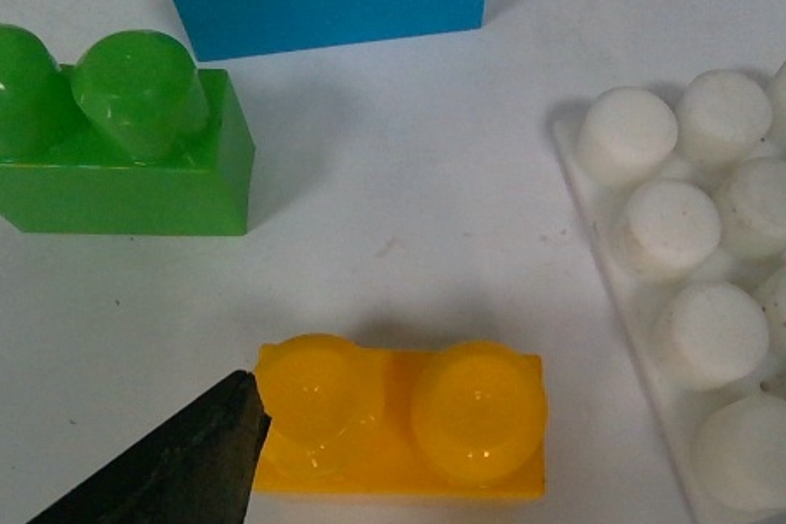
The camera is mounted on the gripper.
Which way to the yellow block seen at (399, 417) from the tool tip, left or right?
The answer is left.

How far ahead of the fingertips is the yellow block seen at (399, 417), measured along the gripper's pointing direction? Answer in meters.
About 0.027 m.

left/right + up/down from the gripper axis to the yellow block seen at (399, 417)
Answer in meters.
Move the gripper 0.025 m left and 0.029 m down.

